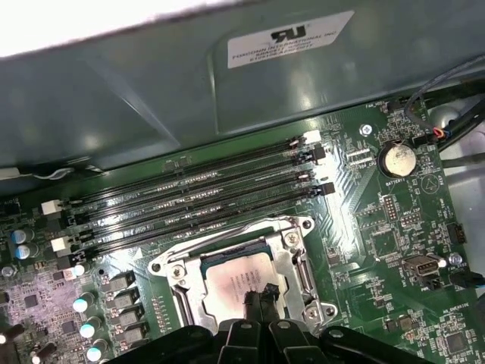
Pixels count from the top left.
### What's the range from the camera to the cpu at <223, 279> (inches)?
6.9 inches

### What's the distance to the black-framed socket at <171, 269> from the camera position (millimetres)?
176 millimetres

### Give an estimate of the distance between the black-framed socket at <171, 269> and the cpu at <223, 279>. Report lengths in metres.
0.031 metres

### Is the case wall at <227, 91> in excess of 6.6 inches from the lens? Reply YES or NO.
NO

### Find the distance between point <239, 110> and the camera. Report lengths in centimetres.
13.0 centimetres

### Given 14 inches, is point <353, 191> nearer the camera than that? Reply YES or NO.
YES

